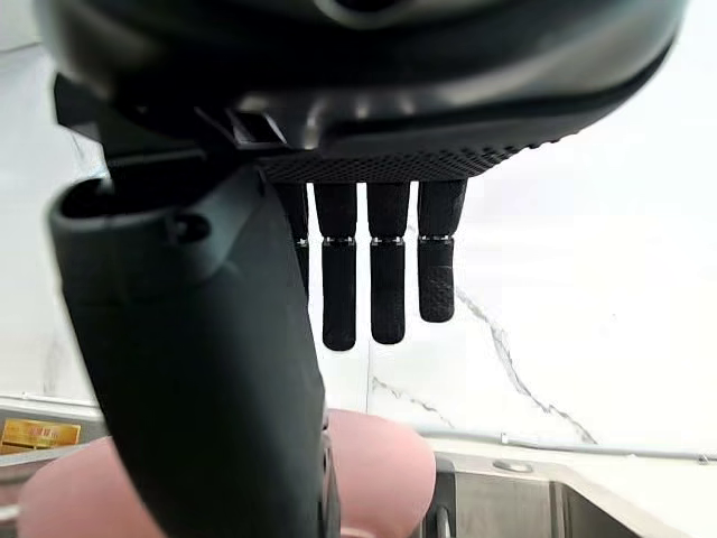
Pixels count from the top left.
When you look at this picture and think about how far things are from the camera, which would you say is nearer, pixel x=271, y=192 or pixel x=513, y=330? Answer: pixel x=271, y=192
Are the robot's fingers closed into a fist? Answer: No, they're extended.
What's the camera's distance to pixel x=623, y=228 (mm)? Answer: 433
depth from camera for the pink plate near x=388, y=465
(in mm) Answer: 185
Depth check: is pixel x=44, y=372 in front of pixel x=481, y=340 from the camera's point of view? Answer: no
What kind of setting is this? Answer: It looks like a kitchen-style sink area with a white marble-look wall behind it.
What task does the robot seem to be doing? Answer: It seems to be handling a pink, rounded dish-like item at a sink, possibly to wash it, but the exact task isn't clear.
